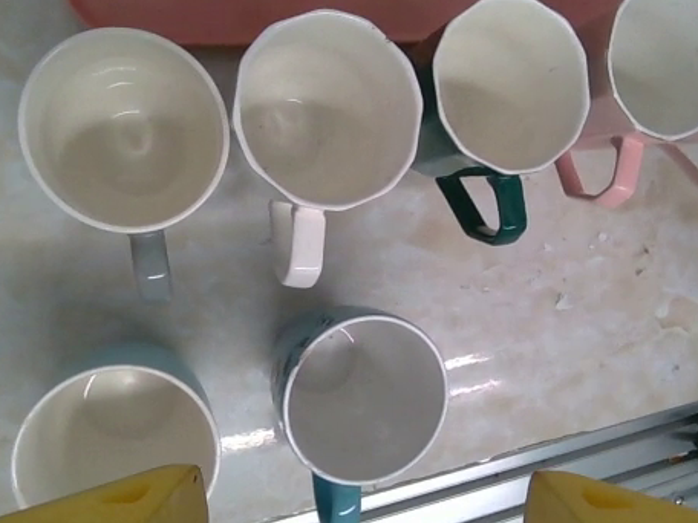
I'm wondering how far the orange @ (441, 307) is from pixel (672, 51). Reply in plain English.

This photo doesn't show any orange.

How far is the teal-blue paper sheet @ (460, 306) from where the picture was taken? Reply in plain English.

The camera can't see the teal-blue paper sheet from here.

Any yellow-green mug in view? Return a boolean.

False

Quick check: how far is pixel (450, 422) from the teal mug @ (365, 398)? Reply in plain English.

I get 8.1 centimeters.

